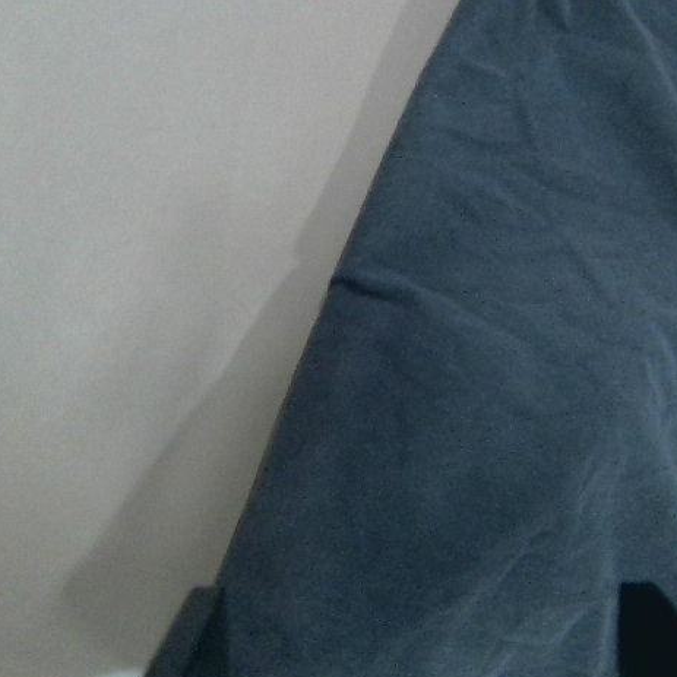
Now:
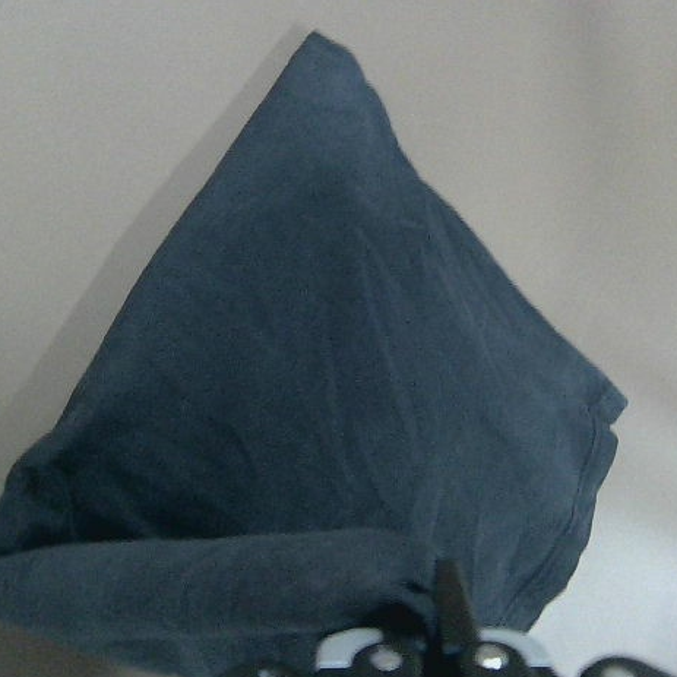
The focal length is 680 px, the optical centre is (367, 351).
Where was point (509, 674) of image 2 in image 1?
on the gripper
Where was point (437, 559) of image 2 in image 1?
on the gripper
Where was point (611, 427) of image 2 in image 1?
out of view
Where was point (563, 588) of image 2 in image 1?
out of view
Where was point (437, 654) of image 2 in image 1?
on the gripper
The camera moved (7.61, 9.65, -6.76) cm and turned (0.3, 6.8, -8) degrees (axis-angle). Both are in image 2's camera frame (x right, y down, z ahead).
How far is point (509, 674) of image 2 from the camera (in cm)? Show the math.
In image 1: it moves with the camera, so can't triangulate
Depth: about 10.7 cm
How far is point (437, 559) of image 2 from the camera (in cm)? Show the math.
In image 1: it moves with the camera, so can't triangulate
Depth: about 14.7 cm
